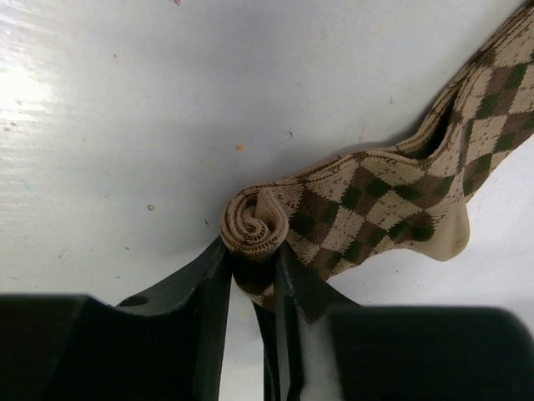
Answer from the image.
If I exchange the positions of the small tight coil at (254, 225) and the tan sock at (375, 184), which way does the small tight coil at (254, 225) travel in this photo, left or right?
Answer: Right.
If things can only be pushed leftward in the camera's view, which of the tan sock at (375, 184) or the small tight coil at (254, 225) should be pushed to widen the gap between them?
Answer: The small tight coil.
